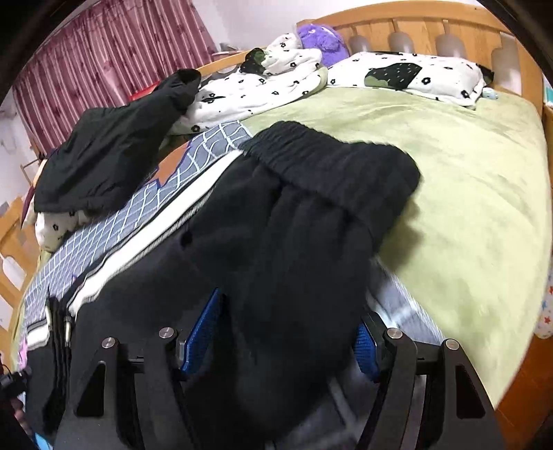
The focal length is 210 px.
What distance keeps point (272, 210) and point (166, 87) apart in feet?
2.55

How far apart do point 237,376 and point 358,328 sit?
0.06 m

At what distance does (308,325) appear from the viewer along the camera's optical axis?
8.5 cm

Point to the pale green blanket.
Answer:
(466, 172)

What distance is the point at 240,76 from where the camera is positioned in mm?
724

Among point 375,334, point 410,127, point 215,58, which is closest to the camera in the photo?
point 375,334

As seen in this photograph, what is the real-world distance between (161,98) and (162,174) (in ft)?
0.71

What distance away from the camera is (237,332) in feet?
0.32

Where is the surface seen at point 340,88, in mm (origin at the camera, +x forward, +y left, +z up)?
(567, -199, 491)

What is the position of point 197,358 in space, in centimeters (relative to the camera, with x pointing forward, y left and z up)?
(6.9, 3.2, -4.8)

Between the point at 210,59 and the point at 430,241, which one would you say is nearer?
the point at 430,241

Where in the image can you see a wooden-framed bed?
(414, 20)

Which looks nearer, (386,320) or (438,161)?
(386,320)

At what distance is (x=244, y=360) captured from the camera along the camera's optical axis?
91 millimetres

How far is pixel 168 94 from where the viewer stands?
1.326ft

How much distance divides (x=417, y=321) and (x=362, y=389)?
0.04 metres

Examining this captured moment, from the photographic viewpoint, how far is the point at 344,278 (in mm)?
87

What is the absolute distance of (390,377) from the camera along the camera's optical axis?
0.05m

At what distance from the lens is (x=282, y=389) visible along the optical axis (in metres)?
0.08
